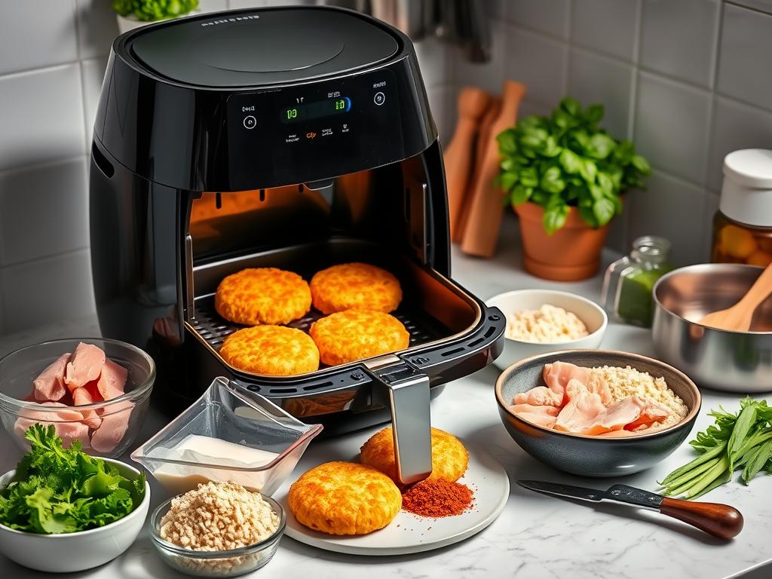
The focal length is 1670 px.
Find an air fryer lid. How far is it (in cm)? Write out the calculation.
Location: (263, 47)
Edge pixels: (133, 54), (395, 40)
Apparent span = sqrt((395 - 133)^2 + (54 - 40)^2) = 262 px
Physical span: about 20.6 cm
Depth = focal length * physical span / apparent span = 1670 * 20.6 / 262 = 131.3 cm
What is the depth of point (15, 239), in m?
1.475
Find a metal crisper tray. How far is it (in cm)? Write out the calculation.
Location: (225, 329)
Edge pixels: (190, 322), (447, 331)
Apparent span = sqrt((447 - 190)^2 + (331 - 322)^2) = 257 px
Physical span: about 21.5 cm
Depth = focal length * physical span / apparent span = 1670 * 21.5 / 257 = 139.7 cm
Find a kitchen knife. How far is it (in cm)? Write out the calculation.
Location: (654, 502)
Edge pixels: (519, 480), (742, 522)
Apparent span = sqrt((742 - 519)^2 + (522 - 480)^2) = 227 px
Physical span: about 16.6 cm
Depth = focal length * physical span / apparent span = 1670 * 16.6 / 227 = 122.1 cm
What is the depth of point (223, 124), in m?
1.232
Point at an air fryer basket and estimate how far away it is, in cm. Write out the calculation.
Location: (373, 379)
Edge pixels: (188, 312), (491, 360)
Apparent span = sqrt((491 - 188)^2 + (360 - 312)^2) = 307 px
Physical span: about 23.5 cm
Depth = focal length * physical span / apparent span = 1670 * 23.5 / 307 = 127.8 cm
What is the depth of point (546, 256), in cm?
159.3
